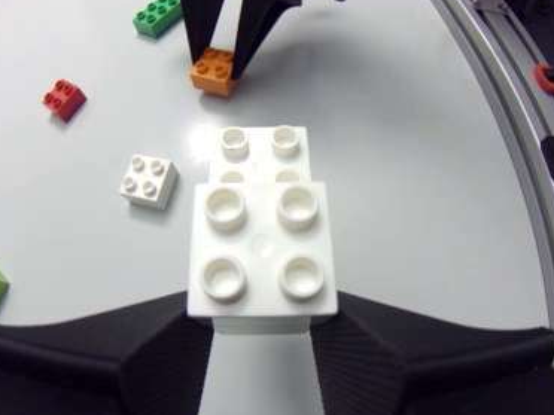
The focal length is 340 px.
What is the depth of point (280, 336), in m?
0.199
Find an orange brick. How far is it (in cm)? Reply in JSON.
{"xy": [210, 73], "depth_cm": 24.4}
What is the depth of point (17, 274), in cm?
22.6
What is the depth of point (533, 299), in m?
0.188
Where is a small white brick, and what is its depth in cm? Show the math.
Pixel: (148, 183)
Edge pixels: (143, 204), (154, 157)
Apparent size = sqrt((154 - 143)**2 + (204 - 157)**2) = 48 px
True size ~ 3.3 cm
Distance from the camera = focal length * true size / apparent size = 340 * 3.3 / 48 = 23.4 cm
